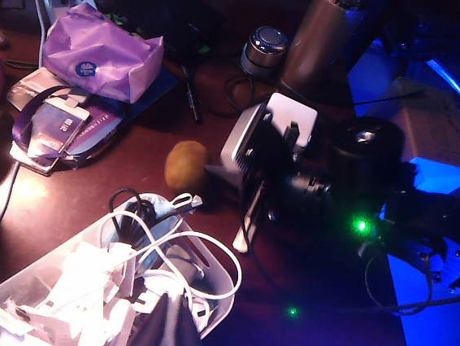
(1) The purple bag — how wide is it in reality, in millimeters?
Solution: approximately 95 mm
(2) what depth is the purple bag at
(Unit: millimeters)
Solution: approximately 485 mm
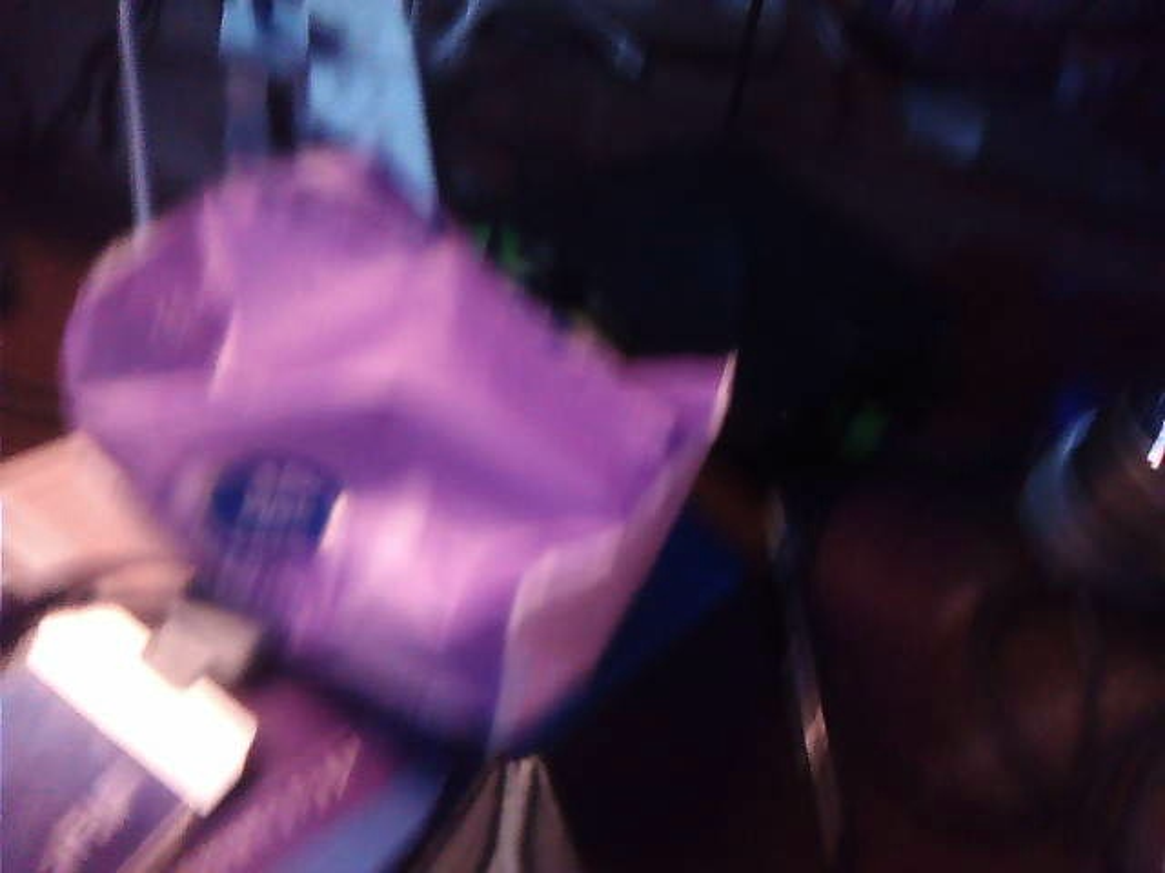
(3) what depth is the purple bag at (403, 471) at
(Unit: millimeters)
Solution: approximately 178 mm
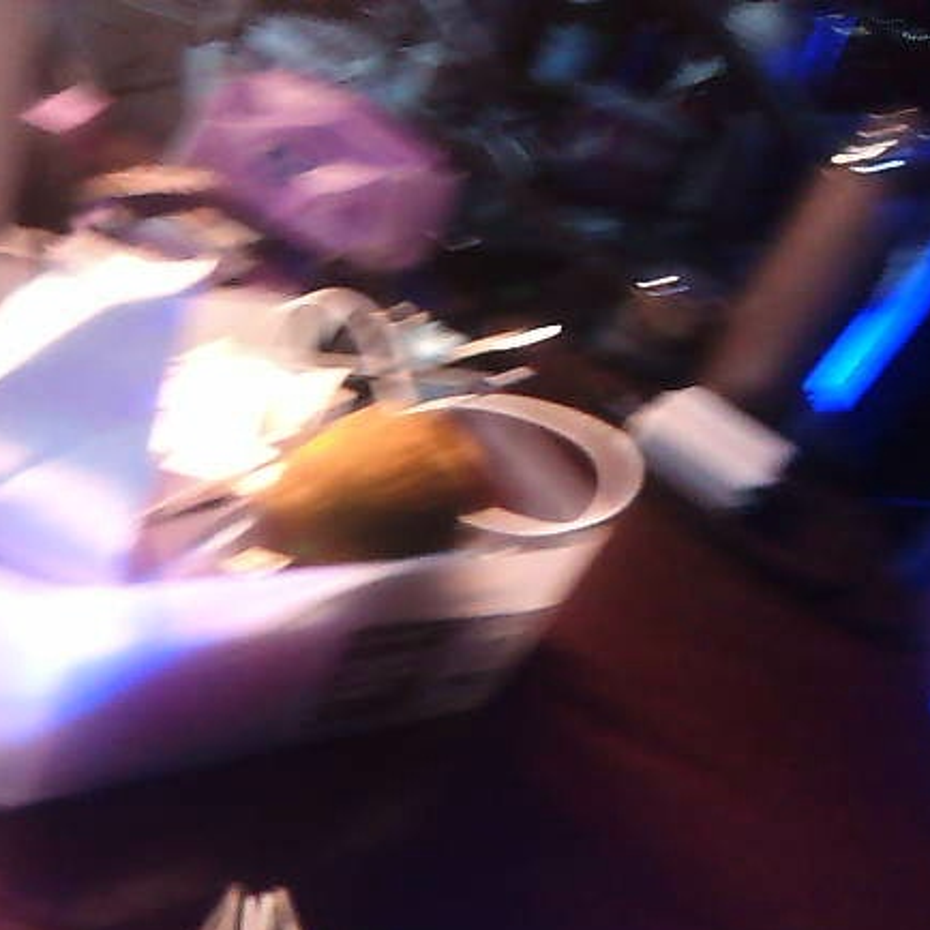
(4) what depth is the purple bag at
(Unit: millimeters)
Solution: approximately 554 mm
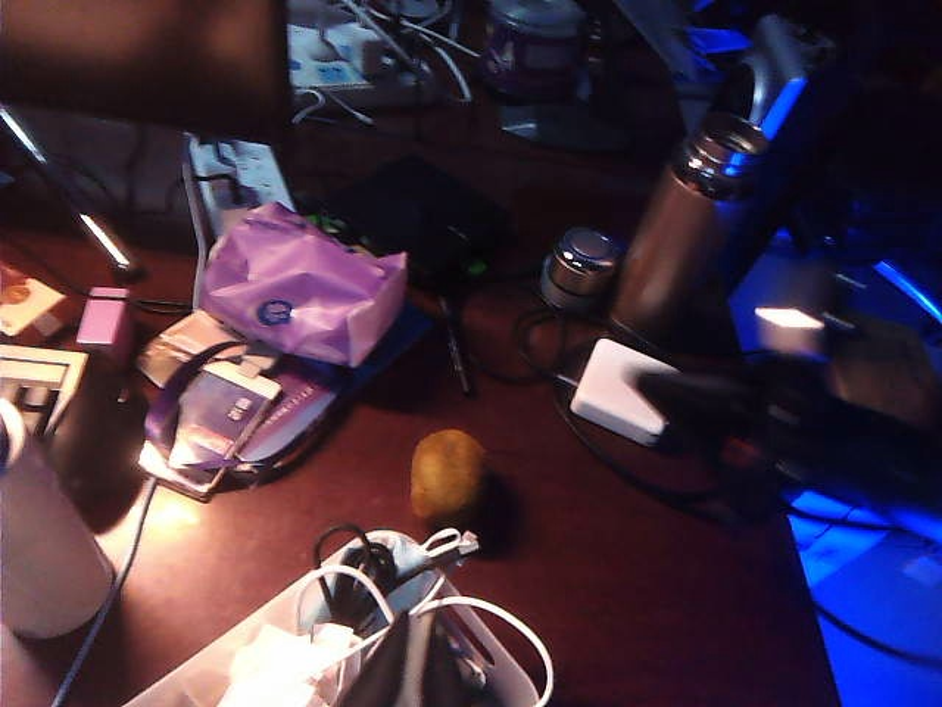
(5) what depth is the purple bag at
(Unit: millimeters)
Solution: approximately 517 mm
